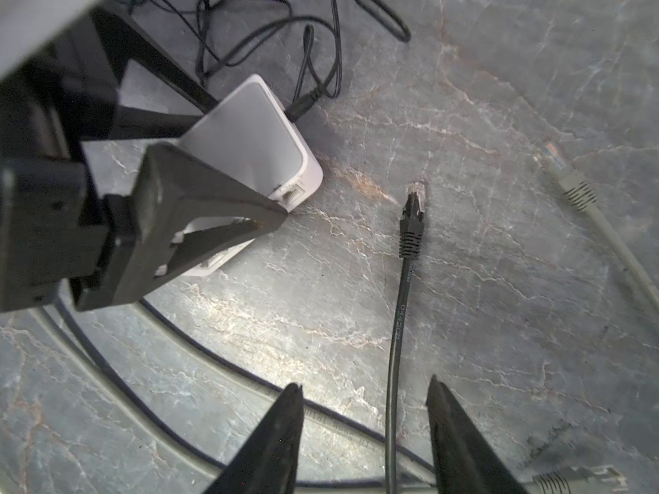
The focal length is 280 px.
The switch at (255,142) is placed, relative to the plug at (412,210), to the left in this shot.
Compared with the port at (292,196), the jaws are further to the right in the image.
